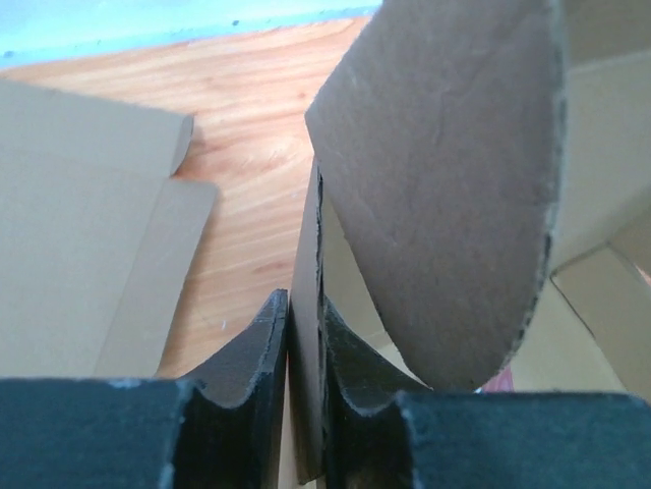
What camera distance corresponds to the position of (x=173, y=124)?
373 mm

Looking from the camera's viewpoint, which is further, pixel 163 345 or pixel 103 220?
pixel 103 220

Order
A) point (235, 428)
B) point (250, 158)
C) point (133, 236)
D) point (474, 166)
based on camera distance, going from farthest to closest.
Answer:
1. point (250, 158)
2. point (133, 236)
3. point (474, 166)
4. point (235, 428)

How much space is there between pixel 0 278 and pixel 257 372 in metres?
0.316

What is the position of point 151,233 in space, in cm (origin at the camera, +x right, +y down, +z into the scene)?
(-13.4, -0.8, 33.1)

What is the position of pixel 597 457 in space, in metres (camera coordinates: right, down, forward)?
(0.019, 0.015, 0.031)

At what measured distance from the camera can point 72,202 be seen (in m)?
0.338

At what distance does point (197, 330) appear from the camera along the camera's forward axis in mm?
314

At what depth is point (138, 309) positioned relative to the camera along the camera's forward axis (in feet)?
0.995

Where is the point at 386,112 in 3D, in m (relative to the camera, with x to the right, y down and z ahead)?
(0.013, -0.028, 0.094)

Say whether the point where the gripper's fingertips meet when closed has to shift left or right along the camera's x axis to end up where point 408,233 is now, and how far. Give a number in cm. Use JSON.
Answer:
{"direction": "right", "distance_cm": 2.7}

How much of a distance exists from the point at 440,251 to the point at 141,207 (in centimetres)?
31.2

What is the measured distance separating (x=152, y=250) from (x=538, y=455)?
325 millimetres

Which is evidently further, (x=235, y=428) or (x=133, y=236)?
(x=133, y=236)

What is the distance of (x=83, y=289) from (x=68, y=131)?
0.144 metres

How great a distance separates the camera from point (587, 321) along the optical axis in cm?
34.6

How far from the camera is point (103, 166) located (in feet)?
1.169

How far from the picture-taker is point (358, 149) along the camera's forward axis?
107 mm

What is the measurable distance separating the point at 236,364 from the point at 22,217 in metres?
0.328

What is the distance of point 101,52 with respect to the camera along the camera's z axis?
16.46 inches

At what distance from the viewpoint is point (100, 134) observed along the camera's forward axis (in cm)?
36.2

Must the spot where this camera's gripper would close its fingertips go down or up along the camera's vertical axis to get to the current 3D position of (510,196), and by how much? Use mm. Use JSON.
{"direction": "up", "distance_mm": 26}

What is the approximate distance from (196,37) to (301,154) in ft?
0.590

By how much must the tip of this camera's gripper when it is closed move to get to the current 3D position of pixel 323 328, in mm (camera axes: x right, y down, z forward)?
(9, 1, -44)

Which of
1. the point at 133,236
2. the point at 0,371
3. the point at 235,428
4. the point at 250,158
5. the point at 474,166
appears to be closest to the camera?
the point at 235,428

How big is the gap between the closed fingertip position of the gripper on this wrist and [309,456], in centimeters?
6.0

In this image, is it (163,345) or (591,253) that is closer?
(163,345)
